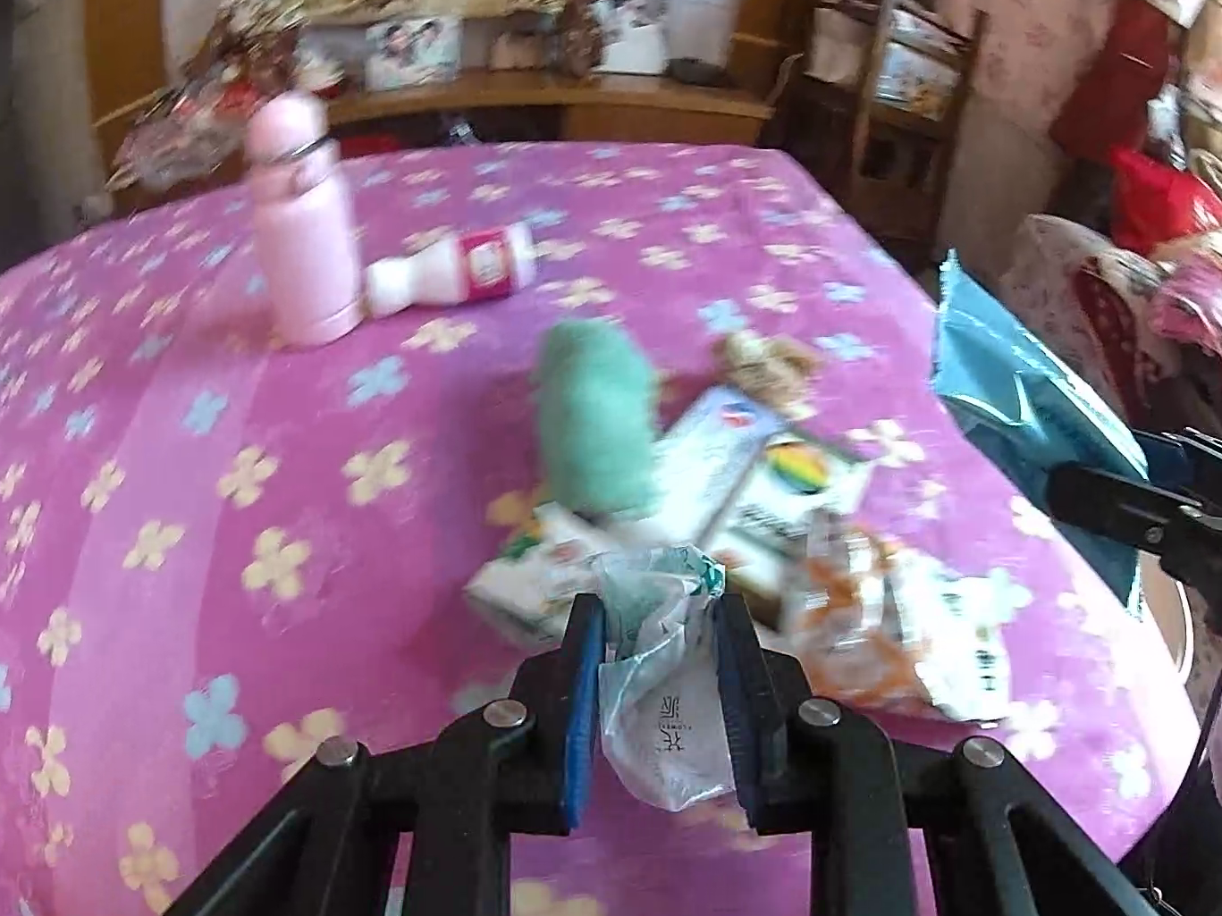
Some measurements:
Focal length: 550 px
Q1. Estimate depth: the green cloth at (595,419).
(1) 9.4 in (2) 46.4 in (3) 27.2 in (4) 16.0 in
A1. 1

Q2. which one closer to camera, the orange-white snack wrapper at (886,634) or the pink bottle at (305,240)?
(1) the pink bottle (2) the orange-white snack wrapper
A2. 2

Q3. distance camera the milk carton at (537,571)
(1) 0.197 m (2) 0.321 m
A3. 1

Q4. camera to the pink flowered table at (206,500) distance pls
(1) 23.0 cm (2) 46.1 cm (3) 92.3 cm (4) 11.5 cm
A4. 1

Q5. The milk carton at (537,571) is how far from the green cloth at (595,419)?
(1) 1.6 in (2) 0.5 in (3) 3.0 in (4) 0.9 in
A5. 3

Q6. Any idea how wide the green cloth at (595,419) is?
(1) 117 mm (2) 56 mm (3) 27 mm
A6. 2

